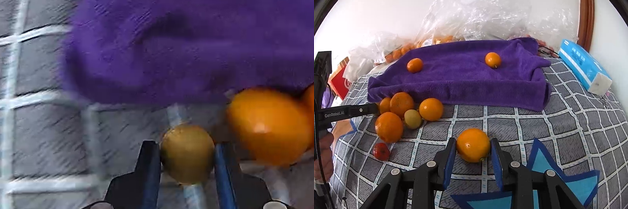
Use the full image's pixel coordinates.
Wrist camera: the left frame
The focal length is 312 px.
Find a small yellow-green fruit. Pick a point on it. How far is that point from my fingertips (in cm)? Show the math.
Where the fingertips would meet: pixel (185, 153), depth ≈ 13.1 cm
Small yellow-green fruit: pixel (187, 155), depth ≈ 11.7 cm
Forward = object depth - fingertip depth = 11.7 - 13.1 = -1.4 cm
Right of the fingertips ≈ 0.1 cm
Down from the fingertips ≈ -0.3 cm
Distance = sqrt(forward^2 + right^2 + down^2) = sqrt((-1.4)^2 + 0.1^2 + (-0.3)^2) = 1.4 cm
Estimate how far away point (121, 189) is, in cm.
8.6
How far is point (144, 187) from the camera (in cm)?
8.8
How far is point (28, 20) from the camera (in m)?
0.15
